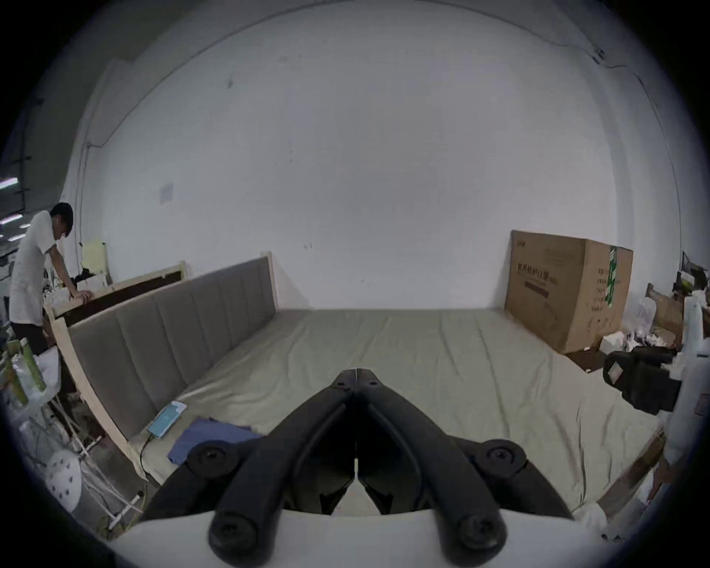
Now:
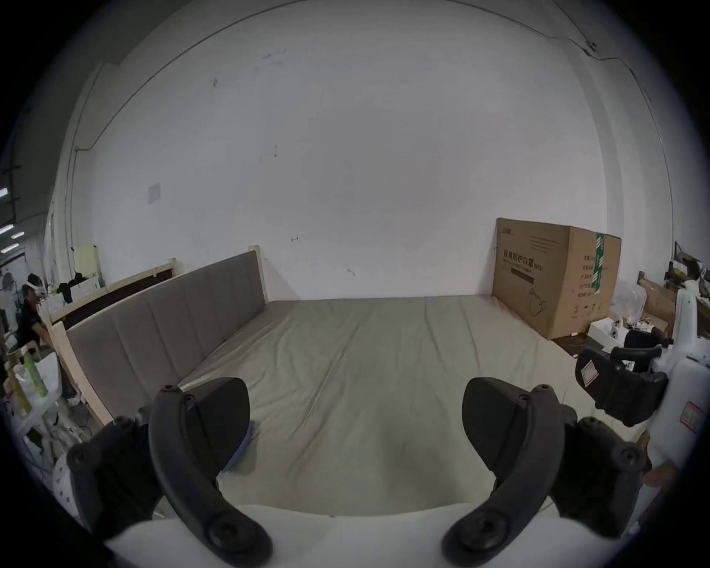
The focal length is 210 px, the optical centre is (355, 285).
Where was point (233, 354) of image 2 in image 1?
[242, 362]
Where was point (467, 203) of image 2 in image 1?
[483, 215]
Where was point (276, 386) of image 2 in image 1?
[287, 397]
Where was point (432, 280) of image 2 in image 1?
[446, 292]
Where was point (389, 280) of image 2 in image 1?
[403, 291]
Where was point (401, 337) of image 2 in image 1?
[416, 350]
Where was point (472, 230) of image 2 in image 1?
[487, 243]
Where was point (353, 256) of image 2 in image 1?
[367, 266]
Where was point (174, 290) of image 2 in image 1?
[182, 294]
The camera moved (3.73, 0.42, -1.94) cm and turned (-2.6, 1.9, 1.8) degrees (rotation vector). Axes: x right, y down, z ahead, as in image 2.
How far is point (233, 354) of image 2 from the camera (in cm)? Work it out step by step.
Same point in image 1: (242, 362)
Lens distortion: too large to triangulate
Estimated depth ≈ 75.7 cm
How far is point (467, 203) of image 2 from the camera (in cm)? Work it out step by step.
Same point in image 1: (483, 215)
Lens distortion: too large to triangulate
Estimated depth ≈ 107.6 cm
